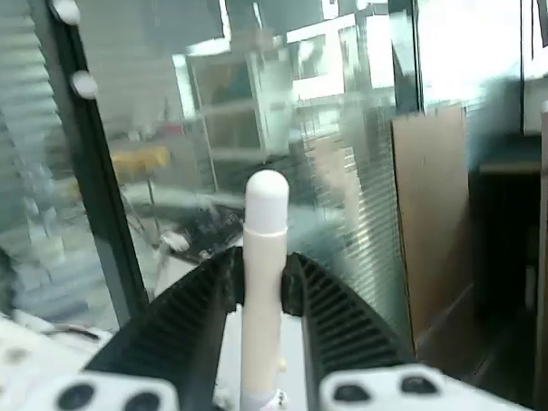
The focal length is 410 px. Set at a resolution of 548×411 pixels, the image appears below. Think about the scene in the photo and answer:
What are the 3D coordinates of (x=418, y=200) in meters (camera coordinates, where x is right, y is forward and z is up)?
(0.443, 1.248, 0.014)

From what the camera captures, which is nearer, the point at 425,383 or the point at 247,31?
the point at 425,383

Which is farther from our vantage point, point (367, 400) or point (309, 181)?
point (309, 181)

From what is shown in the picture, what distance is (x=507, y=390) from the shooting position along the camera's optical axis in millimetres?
1438

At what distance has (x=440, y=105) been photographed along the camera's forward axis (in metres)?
1.274

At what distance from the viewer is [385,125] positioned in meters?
1.108

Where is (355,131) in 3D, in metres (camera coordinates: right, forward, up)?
(0.206, 1.032, 0.189)

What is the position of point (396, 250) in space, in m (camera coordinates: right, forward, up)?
(0.368, 1.221, -0.136)

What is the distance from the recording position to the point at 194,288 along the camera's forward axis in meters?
0.111

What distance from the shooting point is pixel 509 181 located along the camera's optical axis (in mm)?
1646

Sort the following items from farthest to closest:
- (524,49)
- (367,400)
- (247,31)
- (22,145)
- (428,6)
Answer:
(524,49) > (428,6) > (247,31) > (22,145) > (367,400)

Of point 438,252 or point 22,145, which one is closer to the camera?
point 22,145

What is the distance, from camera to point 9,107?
21.90 inches

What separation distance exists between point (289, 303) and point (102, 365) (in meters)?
0.057

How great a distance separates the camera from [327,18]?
3.027ft

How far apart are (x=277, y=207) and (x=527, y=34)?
6.684 ft

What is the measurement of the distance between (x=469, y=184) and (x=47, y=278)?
53.27 inches

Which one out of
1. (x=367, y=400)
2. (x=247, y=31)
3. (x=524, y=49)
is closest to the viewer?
(x=367, y=400)

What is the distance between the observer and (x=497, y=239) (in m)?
1.716

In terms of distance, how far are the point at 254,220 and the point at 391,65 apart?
109.1cm

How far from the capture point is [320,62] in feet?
3.036

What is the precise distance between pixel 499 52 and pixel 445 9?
17.79 inches

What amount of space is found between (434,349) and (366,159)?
0.790m
